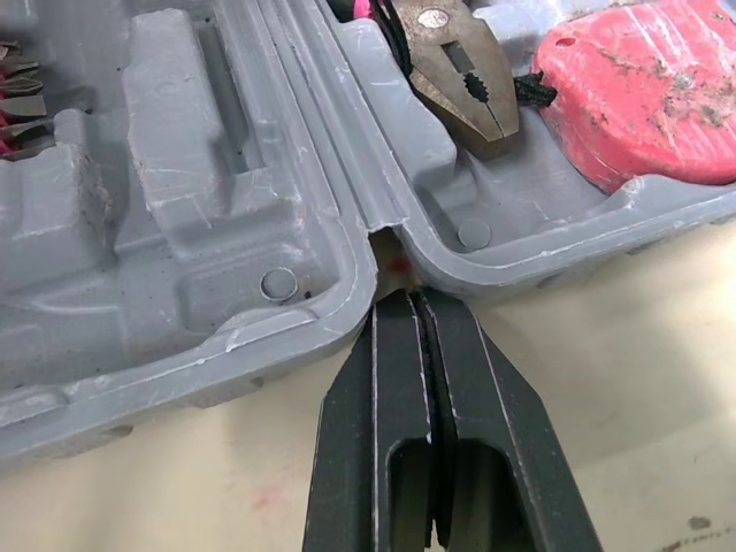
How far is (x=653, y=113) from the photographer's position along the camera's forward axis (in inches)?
4.12

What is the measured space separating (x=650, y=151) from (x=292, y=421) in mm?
98

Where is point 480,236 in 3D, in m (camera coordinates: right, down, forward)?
(0.026, -0.009, 0.108)

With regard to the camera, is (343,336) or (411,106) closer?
(343,336)

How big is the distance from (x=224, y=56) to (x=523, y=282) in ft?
0.340

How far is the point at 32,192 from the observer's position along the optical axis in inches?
3.68

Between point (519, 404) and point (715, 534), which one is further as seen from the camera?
point (715, 534)

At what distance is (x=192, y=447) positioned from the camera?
9.2 centimetres

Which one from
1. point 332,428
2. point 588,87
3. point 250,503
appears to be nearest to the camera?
point 332,428

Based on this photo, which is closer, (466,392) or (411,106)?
(466,392)

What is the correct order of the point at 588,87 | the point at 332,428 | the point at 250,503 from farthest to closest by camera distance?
the point at 588,87
the point at 250,503
the point at 332,428

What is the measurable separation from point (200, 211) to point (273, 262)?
0.019 m

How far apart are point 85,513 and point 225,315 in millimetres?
45

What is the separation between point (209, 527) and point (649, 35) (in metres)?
0.153

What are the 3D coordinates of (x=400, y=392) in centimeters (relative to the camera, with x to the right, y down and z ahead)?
(0.5, 1.7, 6.5)

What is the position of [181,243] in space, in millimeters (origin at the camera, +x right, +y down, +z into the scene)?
(-43, -7, 102)

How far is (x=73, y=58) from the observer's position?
0.125 meters

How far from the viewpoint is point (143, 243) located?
0.338 feet

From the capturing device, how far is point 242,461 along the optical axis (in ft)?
0.299

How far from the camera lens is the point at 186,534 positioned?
0.085 metres

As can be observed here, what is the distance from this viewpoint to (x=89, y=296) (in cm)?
9.8

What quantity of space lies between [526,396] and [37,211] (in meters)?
0.099

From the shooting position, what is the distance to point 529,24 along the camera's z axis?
12.7 centimetres
